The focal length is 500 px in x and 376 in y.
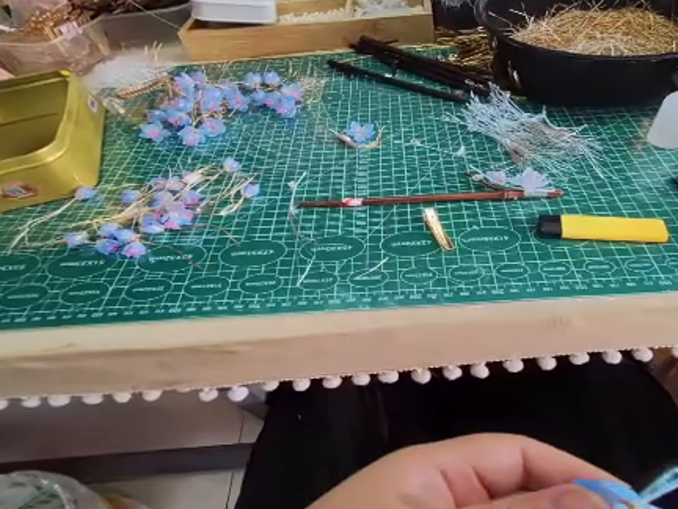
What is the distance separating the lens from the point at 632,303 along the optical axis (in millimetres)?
272

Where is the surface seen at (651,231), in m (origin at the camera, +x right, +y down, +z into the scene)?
(0.204, -0.019, 0.297)

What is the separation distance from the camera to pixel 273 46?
1.893 feet

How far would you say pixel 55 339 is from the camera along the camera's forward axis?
0.33 metres

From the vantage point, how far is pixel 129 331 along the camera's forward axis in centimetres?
32.2

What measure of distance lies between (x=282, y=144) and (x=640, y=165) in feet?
0.99

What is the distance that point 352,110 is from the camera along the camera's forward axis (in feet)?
1.54

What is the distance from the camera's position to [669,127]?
348 millimetres

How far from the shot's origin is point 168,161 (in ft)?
1.50

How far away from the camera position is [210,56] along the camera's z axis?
59.2 cm

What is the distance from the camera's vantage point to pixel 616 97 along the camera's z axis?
418 mm

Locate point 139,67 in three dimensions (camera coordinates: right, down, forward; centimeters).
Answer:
(-23.6, -30.1, 61.4)

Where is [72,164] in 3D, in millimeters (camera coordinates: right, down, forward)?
(-214, -100, 433)
